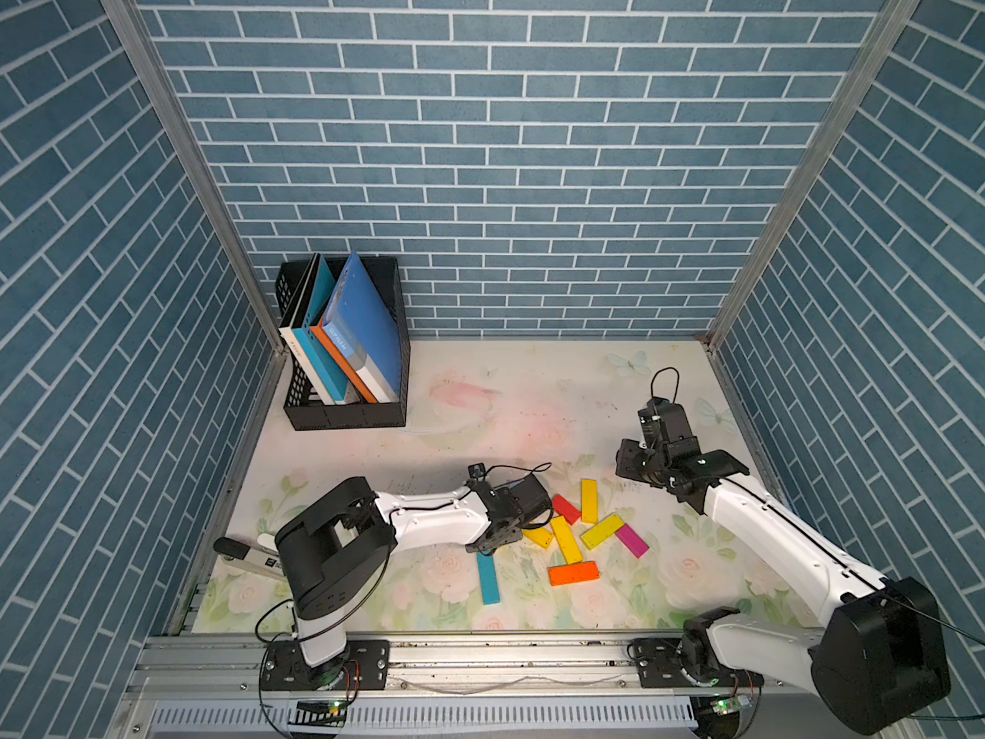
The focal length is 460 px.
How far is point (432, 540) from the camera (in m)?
0.565
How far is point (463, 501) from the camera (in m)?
0.604
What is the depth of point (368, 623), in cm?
79.8
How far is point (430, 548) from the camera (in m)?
0.883
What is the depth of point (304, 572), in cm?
46.6
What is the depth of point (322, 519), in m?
0.488
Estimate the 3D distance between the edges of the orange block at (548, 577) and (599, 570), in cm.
9.5
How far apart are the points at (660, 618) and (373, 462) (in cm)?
63.3
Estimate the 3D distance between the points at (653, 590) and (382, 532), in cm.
60.4
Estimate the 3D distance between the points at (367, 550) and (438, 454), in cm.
55.7
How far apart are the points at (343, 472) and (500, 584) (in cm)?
40.3
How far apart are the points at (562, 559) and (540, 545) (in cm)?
4.8
